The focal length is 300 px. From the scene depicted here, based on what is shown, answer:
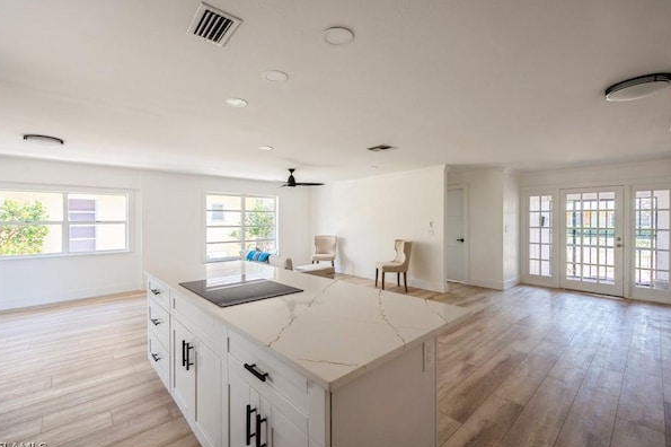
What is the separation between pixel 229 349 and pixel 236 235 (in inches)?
234

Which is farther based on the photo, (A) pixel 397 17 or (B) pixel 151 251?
(B) pixel 151 251

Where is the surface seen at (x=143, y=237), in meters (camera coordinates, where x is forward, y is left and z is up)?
(5.67, 3.69, -0.27)

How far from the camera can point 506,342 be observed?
3.32 m

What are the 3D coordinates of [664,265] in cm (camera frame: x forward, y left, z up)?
(490, -530, -68)

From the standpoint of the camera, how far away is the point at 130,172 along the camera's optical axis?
219 inches

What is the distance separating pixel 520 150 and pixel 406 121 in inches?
87.8

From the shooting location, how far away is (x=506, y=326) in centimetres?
380

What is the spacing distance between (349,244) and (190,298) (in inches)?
223

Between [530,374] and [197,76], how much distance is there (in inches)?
141

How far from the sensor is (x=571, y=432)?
197 cm

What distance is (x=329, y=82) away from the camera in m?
2.08

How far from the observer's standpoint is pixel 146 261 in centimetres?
571

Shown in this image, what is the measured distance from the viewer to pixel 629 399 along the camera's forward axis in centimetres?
232

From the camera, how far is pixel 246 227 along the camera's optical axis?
7264 mm

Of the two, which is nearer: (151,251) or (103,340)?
(103,340)

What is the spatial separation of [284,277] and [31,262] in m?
5.02

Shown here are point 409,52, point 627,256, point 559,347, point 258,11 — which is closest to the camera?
point 258,11

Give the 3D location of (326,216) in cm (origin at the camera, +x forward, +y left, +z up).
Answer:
(792, 25, 20)

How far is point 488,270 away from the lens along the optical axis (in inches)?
234

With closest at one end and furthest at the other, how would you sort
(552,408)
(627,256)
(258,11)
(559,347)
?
1. (258,11)
2. (552,408)
3. (559,347)
4. (627,256)

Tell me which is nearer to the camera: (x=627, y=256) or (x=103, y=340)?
(x=103, y=340)

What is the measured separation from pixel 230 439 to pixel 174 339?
0.94 m
